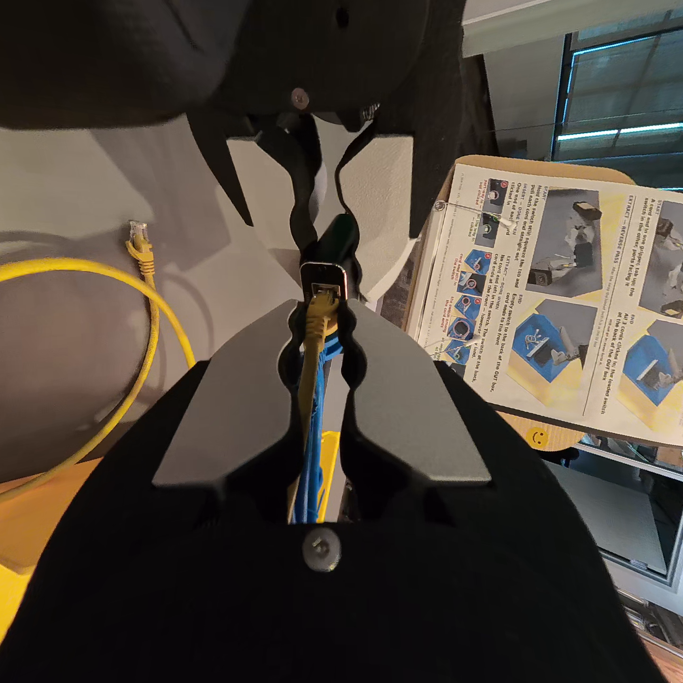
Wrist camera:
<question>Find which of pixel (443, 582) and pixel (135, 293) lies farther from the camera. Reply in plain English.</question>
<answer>The farther one is pixel (135, 293).</answer>
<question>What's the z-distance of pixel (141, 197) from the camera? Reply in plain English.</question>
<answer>Depth: 23.4 cm.</answer>
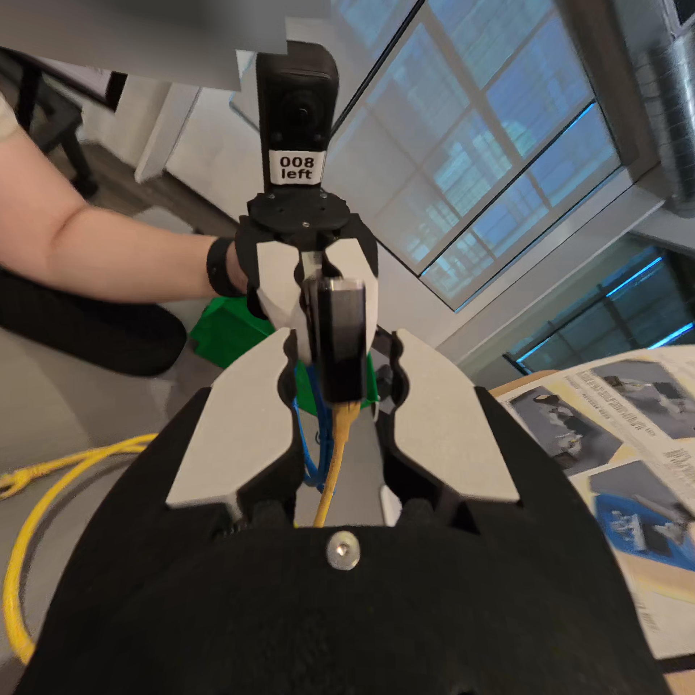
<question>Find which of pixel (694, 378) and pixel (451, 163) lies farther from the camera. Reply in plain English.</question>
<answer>The farther one is pixel (451, 163).</answer>
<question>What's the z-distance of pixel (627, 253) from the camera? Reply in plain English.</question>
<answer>Depth: 291.9 cm.</answer>
